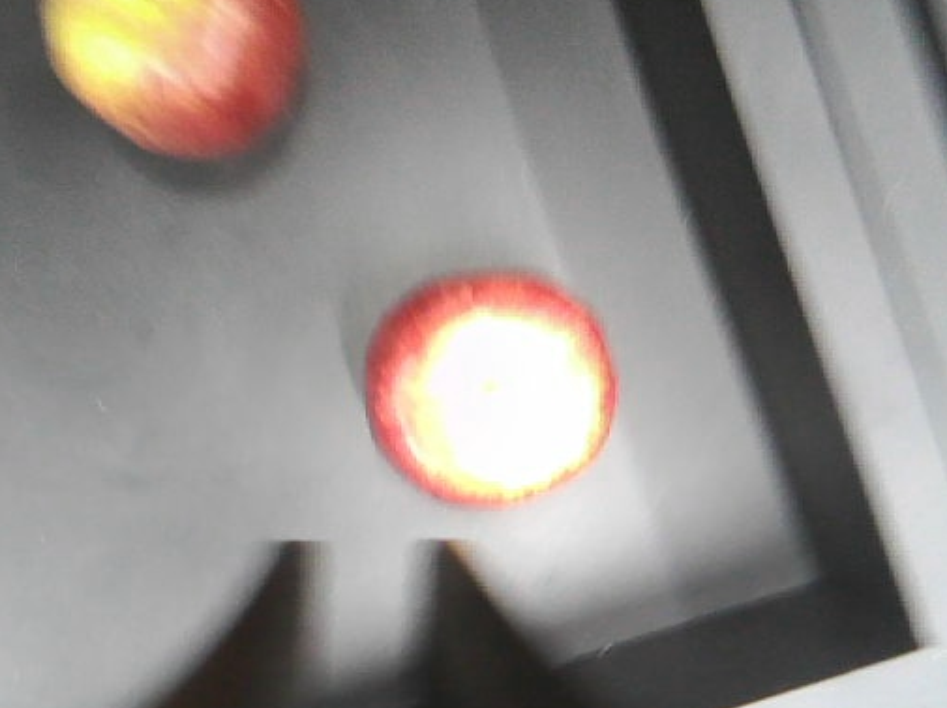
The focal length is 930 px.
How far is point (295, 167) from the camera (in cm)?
33.8
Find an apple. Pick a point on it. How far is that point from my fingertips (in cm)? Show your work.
Where the fingertips would meet: at (375, 609), depth ≈ 12.0 cm
Apple: at (180, 49), depth ≈ 26.9 cm
Ahead = object depth - fingertip depth = 26.9 - 12.0 = 14.9 cm
Right of the fingertips ≈ -5.6 cm
Down from the fingertips ≈ -12.5 cm
Straight-line distance = √(ahead² + right² + down²) = √(14.9² + (-5.6)² + (-12.5)²) = 20.2 cm
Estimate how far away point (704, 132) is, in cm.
29.8
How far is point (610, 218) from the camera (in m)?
0.33
